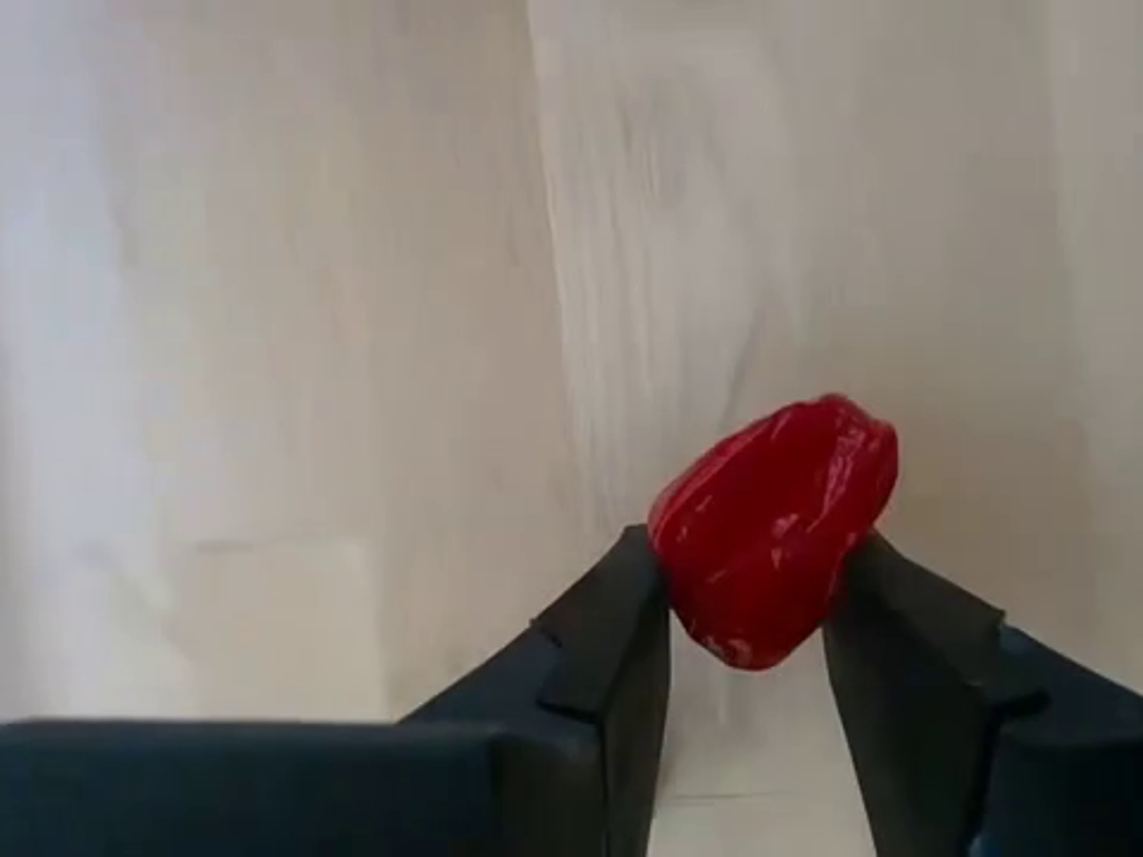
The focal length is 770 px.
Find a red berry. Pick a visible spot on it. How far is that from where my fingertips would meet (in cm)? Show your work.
Where the fingertips would meet: at (754, 572), depth ≈ 11.0 cm
Red berry: at (775, 529), depth ≈ 9.3 cm
Forward = object depth - fingertip depth = 9.3 - 11.0 = -1.7 cm
Right of the fingertips ≈ 0.1 cm
Down from the fingertips ≈ -0.8 cm
Straight-line distance = sqrt(forward^2 + right^2 + down^2) = sqrt((-1.7)^2 + 0.1^2 + (-0.8)^2) = 1.9 cm
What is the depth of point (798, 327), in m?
0.138
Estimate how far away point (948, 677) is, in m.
0.068
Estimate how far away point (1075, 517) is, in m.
0.132
